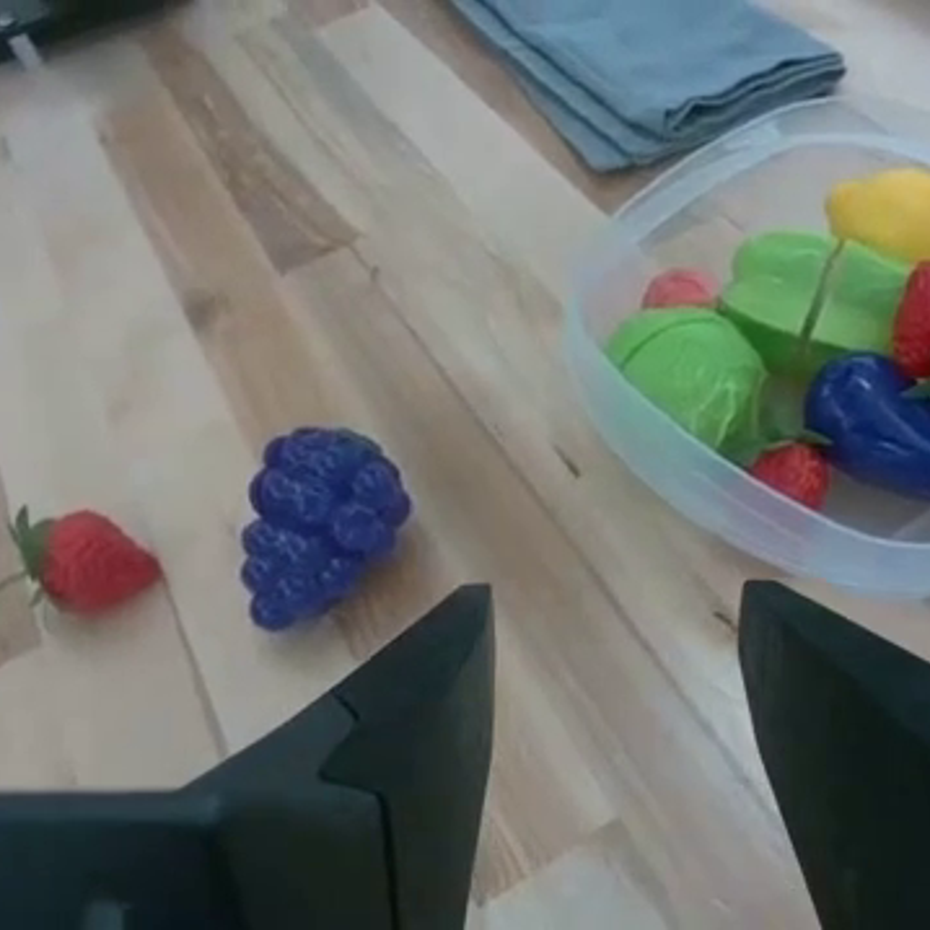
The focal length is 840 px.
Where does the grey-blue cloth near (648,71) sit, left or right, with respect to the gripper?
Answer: right
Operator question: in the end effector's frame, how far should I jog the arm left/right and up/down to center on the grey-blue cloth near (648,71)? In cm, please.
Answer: right: 4.1 cm, then up: 9.3 cm
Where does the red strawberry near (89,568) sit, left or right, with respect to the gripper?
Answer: left
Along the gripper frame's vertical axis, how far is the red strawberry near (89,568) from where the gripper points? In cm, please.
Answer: down: 6.8 cm
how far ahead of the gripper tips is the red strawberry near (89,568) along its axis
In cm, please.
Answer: 14.3 cm
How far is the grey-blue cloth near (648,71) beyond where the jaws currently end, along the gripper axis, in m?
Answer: 0.346 m
